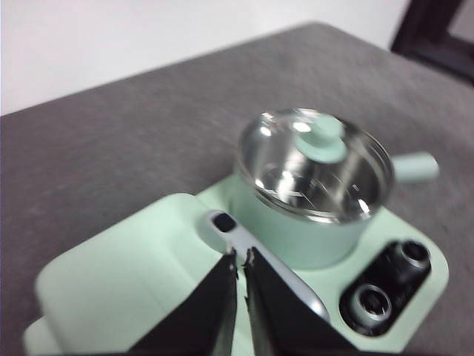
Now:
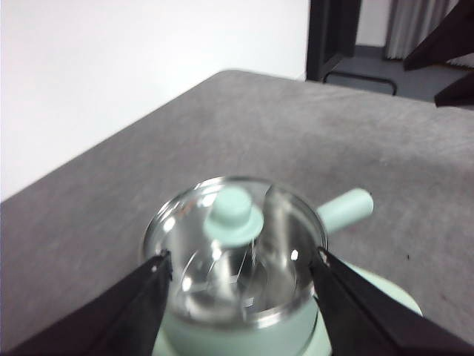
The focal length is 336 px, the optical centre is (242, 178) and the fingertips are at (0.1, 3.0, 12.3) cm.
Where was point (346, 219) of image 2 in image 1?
[410, 175]
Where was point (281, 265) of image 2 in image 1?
[336, 197]
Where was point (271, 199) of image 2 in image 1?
[349, 141]
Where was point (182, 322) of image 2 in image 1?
[262, 197]
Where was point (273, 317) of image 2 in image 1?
[331, 219]
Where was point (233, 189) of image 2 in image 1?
[329, 117]
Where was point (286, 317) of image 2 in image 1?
[338, 223]
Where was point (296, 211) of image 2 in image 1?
[369, 155]
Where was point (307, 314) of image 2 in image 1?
[354, 232]
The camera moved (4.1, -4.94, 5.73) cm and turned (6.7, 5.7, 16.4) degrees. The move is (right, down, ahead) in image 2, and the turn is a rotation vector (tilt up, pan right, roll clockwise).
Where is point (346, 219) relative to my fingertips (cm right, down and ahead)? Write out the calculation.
Match in image 1: (410, 175)
Lens distortion: small
With the camera's turn undone = (410, 175) rotated by (-6.7, -5.7, -16.4) degrees = (368, 172)
Shift in y = 172 - 219 = -47 px
Pixels from centre = 172 - 178 = -6 px
Depth = (focal length * move down - pixels from centre * move ahead) / shift = (336 * (-4.94) - (-6) * 5.73) / (-47) = (-1659.84 - (-34.38)) / (-47) = -1625.46 / (-47) = 34.6 cm
Right of the camera = (x - centre x) * depth / focal length = (346 - 242) * 34.6 / 336 = 10.7 cm
Down from the camera = (y - centre y) * depth / focal length = (219 - 178) * 34.6 / 336 = 4.2 cm
From the fingertips = (right, down, depth) - fingertips = (10.7, 4.2, 34.6) - (0.1, 3.0, 12.3) = (10.6, 1.2, 22.3) cm
Between the fingers? no
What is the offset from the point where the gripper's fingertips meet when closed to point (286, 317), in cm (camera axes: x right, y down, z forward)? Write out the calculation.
Match in image 1: (338, 223)
Lens distortion: small
With the camera's turn undone = (338, 223) rotated by (-6.7, -5.7, -16.4) degrees = (319, 237)
Shift in y = 237 - 317 = -80 px
Pixels from centre = 237 - 178 = 59 px
Depth = (focal length * move down - pixels from centre * move ahead) / shift = (336 * (-4.94) - 59 * 5.73) / (-80) = (-1659.84 - 338.07) / (-80) = -1997.91 / (-80) = 25.0 cm
Right of the camera = (x - centre x) * depth / focal length = (286 - 242) * 25.0 / 336 = 3.3 cm
Down from the camera = (y - centre y) * depth / focal length = (317 - 178) * 25.0 / 336 = 10.3 cm
From the fingertips = (right, down, depth) - fingertips = (3.3, 10.3, 25.0) - (0.1, 3.0, 12.3) = (3.2, 7.3, 12.7) cm
Between the fingers? no
